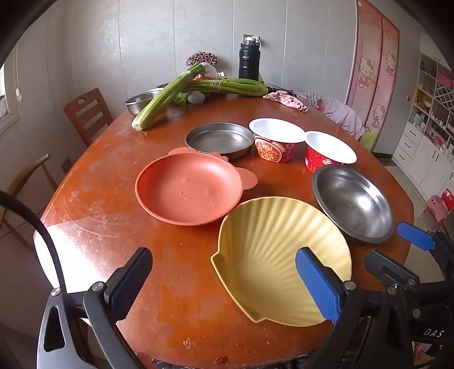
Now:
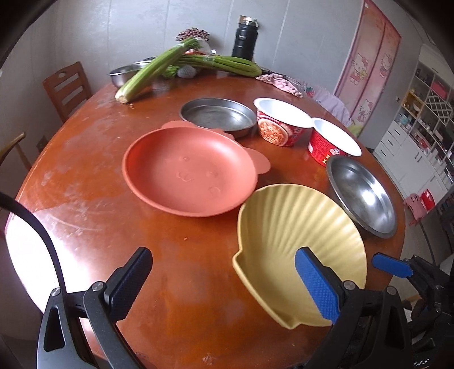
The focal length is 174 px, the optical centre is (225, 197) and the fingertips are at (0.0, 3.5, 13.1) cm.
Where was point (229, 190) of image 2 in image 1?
[219, 204]
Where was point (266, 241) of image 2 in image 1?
[249, 247]
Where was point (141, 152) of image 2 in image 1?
[150, 176]
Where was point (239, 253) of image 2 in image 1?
[215, 255]
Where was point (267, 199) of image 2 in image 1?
[252, 210]
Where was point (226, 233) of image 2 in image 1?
[215, 240]
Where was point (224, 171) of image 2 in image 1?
[217, 188]
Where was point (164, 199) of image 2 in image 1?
[167, 213]
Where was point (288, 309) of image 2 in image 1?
[259, 306]
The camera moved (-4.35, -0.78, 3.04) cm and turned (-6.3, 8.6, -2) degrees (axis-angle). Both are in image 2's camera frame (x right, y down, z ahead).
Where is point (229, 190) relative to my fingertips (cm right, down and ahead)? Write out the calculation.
In image 1: (219, 204)
Lens distortion: small
Corrected for the turn = (219, 204) rotated by (6.3, -8.6, 2) degrees = (193, 184)
Parallax in x = 193 − 229 = -36 px
Pixels from centre = 193 − 225 = -32 px
Depth = (focal length × move right − pixels from centre × move ahead) ÷ parallax = (174 × (-4.35) − (-32) × 3.04) ÷ (-36) = (-756.9 − (-97.28)) ÷ (-36) = -659.62 ÷ (-36) = 18.3 cm
Right of the camera = (x − centre x) × depth ÷ focal length = (229 − 225) × 18.3 ÷ 174 = 0.4 cm
Down from the camera = (y − centre y) × depth ÷ focal length = (190 − 197) × 18.3 ÷ 174 = -0.7 cm
From the fingertips = (right, down, depth) − fingertips = (0.4, -0.7, 18.3) − (0.0, 3.5, 13.1) = (0.4, -4.2, 5.2) cm
Between the fingers? no
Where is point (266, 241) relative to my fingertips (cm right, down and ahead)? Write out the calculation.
In image 1: (249, 247)
Lens distortion: small
Corrected for the turn = (249, 247) rotated by (6.3, -8.6, 2) degrees = (221, 227)
Parallax in x = 221 − 266 = -45 px
Pixels from centre = 221 − 225 = -4 px
Depth = (focal length × move right − pixels from centre × move ahead) ÷ parallax = (174 × (-4.35) − (-4) × 3.04) ÷ (-45) = (-756.9 − (-12.16)) ÷ (-45) = -744.74 ÷ (-45) = 16.5 cm
Right of the camera ≈ 4.1 cm
Down from the camera ≈ 4.3 cm
From the fingertips = (right, down, depth) − fingertips = (4.1, 4.3, 16.5) − (0.0, 3.5, 13.1) = (4.1, 0.8, 3.4) cm
Between the fingers? no
